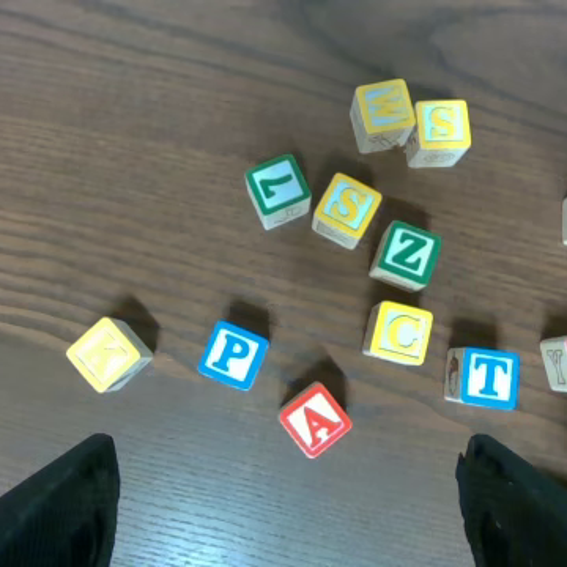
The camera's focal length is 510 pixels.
If the yellow block at (443, 115) is pushed straight away from the yellow cube at (348, 205), which way does the yellow block at (443, 115) slide in the image, right or left?
Right.

If you scanned the image starting at its left edge, which would you reach last, the yellow cube at (348, 205) or the yellow block at (443, 115)?
The yellow block.

If you slide a sheet of paper down over the printed photo from its top edge, which of the green cube at (403, 262) or the yellow block at (443, 115) gets hidden first?
The yellow block.

